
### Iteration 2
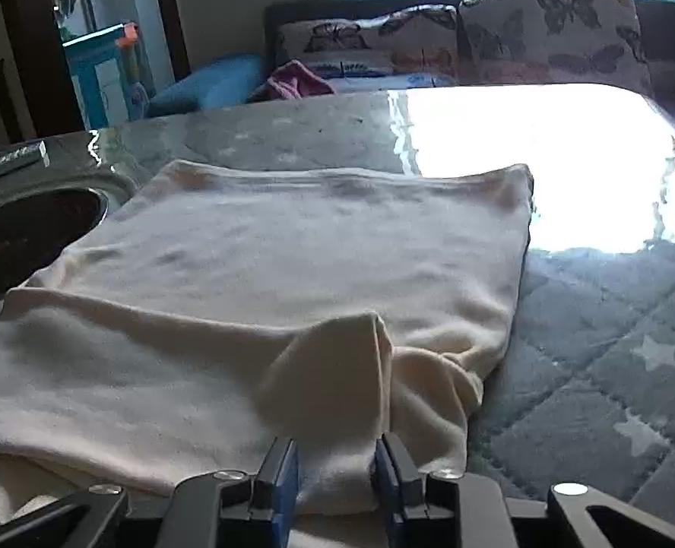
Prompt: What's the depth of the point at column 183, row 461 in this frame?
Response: 17.6 cm

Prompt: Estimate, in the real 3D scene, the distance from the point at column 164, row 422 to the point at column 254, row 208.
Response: 19.6 cm

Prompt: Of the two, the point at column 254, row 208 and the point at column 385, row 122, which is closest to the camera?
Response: The point at column 254, row 208

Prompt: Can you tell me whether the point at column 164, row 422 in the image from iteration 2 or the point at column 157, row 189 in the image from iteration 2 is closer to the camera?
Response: The point at column 164, row 422 in the image from iteration 2

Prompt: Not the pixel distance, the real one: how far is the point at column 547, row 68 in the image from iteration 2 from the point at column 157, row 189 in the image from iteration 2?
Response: 159.5 cm


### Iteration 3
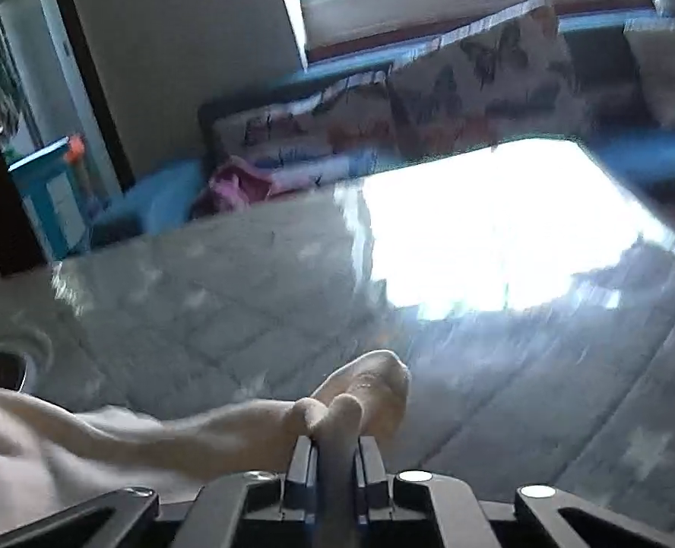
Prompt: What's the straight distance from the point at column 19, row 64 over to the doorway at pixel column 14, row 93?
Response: 36.9 cm

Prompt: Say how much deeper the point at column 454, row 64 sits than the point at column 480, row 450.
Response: 150.1 cm

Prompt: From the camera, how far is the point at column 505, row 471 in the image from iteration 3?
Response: 19.9 cm

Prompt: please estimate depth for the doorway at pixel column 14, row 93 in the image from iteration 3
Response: 348.4 cm

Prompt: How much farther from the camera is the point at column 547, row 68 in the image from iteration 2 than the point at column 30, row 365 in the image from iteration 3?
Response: 124.3 cm

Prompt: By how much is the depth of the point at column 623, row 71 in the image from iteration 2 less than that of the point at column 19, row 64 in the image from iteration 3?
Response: 205.3 cm

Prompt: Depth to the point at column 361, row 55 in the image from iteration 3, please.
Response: 207.3 cm

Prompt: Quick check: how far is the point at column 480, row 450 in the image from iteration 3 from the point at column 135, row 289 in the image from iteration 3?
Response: 36.9 cm

